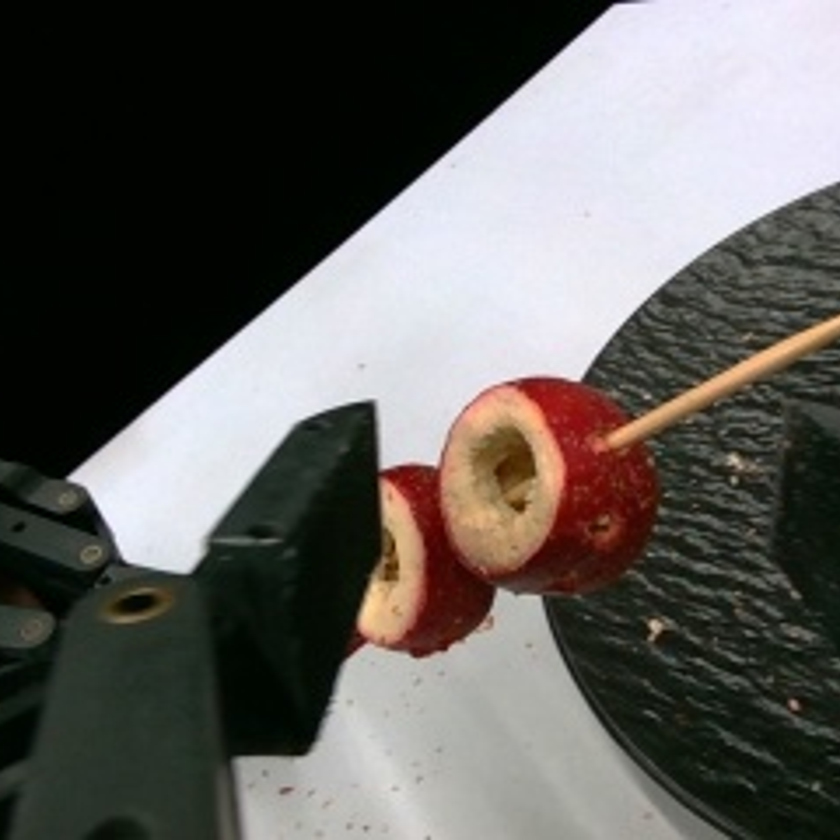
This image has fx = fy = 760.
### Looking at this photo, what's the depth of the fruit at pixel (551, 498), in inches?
4.3 in

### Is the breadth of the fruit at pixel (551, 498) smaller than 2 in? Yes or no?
yes

